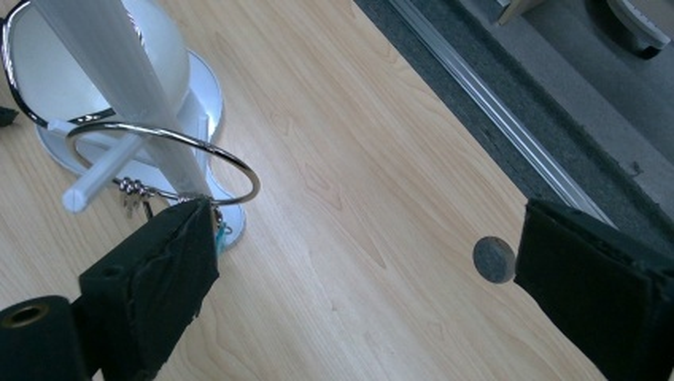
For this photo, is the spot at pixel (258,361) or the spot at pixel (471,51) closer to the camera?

the spot at pixel (258,361)

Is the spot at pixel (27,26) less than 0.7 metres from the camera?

yep

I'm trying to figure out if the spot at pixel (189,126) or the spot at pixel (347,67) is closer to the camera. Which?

the spot at pixel (189,126)

